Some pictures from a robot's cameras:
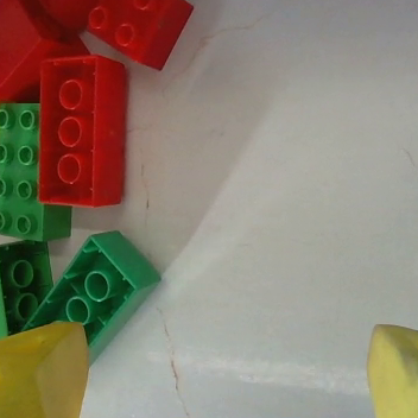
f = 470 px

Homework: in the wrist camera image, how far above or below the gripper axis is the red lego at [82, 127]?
up 3 millimeters
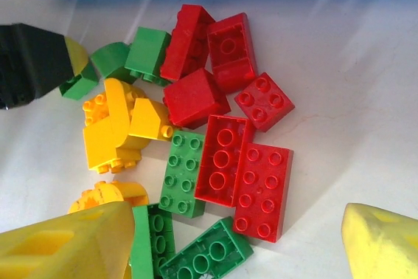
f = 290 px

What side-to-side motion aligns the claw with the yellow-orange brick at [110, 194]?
left 101 millimeters
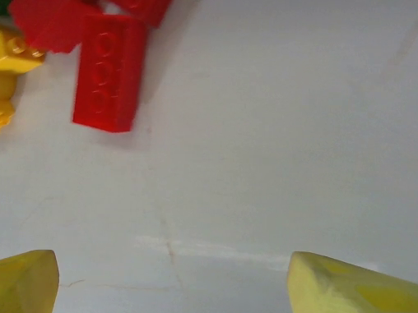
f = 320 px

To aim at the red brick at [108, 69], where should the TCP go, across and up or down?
left 36 millimeters, then up 32 millimeters
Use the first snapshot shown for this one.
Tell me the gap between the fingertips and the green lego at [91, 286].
120 millimeters
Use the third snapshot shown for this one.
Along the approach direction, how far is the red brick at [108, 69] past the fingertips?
112 millimeters
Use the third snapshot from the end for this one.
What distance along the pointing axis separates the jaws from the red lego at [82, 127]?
117 millimeters
